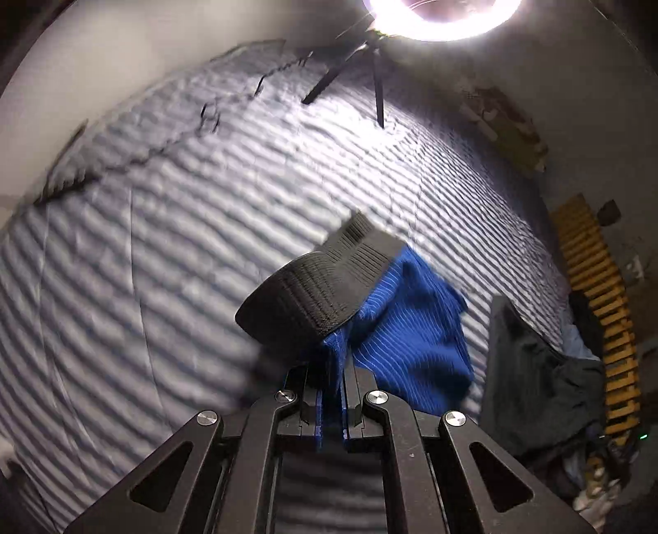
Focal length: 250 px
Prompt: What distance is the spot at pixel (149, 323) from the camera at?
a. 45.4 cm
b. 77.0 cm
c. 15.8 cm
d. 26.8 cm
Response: c

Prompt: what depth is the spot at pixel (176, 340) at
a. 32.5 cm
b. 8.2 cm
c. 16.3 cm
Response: c

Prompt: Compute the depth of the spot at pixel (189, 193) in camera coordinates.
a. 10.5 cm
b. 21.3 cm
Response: b

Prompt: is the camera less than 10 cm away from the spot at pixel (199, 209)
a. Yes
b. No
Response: b

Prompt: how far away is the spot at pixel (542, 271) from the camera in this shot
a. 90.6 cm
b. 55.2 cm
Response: b

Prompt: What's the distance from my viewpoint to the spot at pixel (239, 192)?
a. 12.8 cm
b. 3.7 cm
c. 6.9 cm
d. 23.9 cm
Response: d

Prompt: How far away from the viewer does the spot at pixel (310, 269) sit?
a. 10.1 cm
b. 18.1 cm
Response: a

